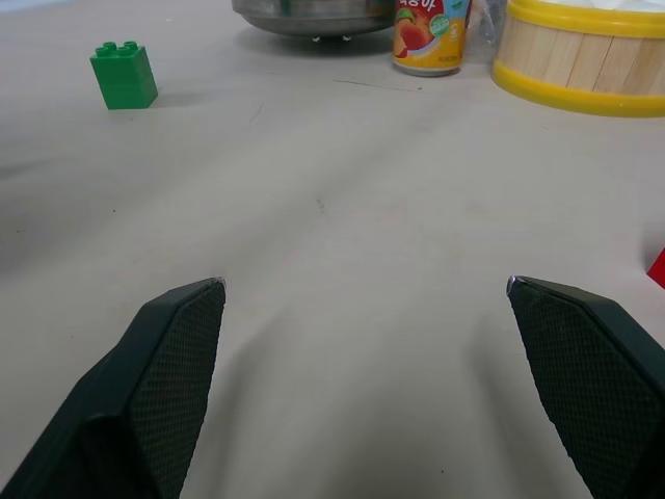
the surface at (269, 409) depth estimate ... 12.4 centimeters
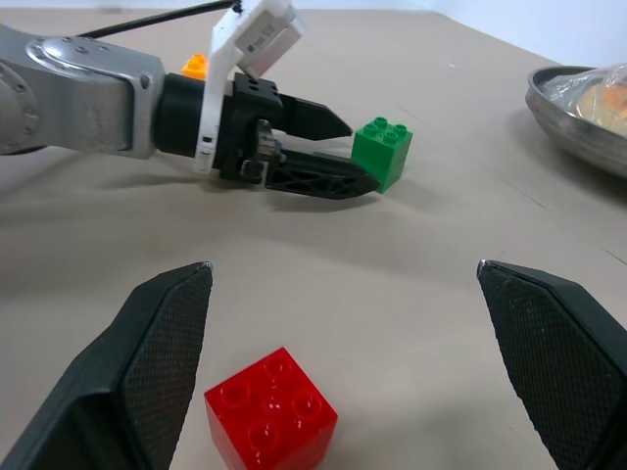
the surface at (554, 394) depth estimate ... 7.1 centimeters
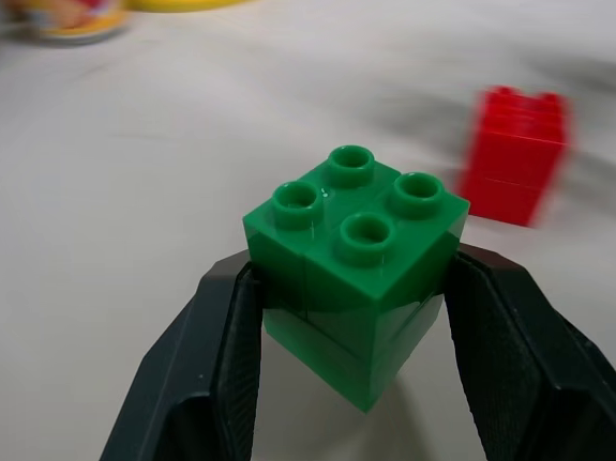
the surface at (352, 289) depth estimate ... 7.2 centimeters
